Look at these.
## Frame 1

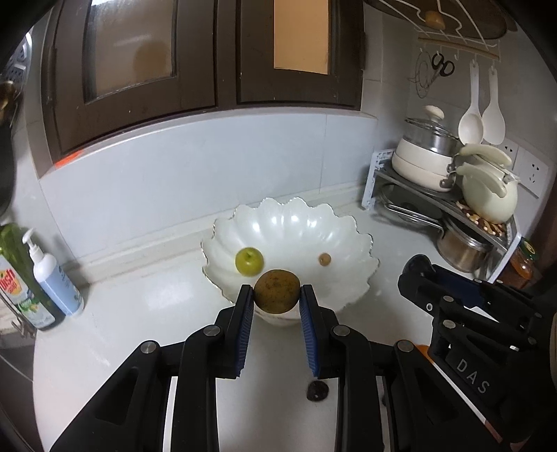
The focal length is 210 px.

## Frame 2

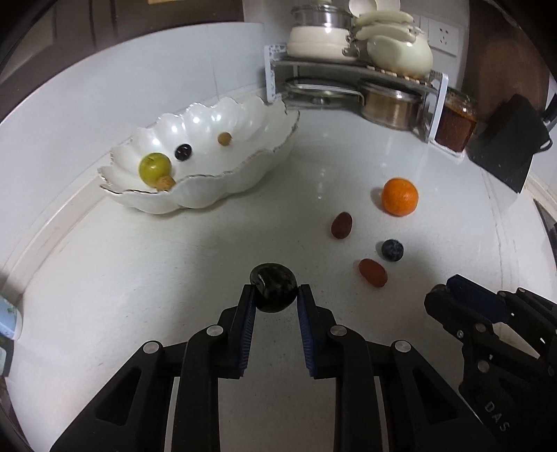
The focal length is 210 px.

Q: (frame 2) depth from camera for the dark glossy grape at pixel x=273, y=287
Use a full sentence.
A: The image puts the dark glossy grape at pixel x=273, y=287 at a depth of 11.4 cm.
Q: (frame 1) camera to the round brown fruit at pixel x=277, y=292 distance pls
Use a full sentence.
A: The round brown fruit at pixel x=277, y=292 appears at a camera distance of 11.1 cm.
